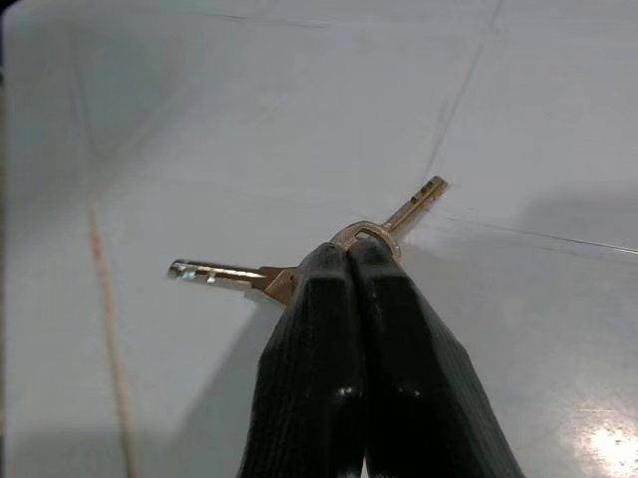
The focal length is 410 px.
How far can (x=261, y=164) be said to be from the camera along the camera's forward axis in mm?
148

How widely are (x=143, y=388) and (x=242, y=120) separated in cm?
10.5

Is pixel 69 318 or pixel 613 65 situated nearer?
pixel 69 318

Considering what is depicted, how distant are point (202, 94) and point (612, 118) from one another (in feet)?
0.532

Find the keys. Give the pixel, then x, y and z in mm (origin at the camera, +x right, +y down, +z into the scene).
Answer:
(224, 271), at (-29, 11, 124)

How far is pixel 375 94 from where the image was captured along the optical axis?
16.5 cm

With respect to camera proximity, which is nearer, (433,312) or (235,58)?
(433,312)

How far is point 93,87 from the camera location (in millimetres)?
185

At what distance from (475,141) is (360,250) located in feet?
0.228

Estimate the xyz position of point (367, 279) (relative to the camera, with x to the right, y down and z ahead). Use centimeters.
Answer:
(0.9, 0.8, 7.7)

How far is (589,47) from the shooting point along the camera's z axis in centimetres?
17.3

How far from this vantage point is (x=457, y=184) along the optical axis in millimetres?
135

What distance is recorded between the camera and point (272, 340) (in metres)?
0.071

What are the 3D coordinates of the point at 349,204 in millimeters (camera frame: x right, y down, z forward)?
(10, -10, 133)

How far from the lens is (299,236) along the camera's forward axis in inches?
5.00

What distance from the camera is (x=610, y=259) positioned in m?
0.116

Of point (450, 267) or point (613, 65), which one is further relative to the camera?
point (613, 65)

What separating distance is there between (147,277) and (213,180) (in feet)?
0.136
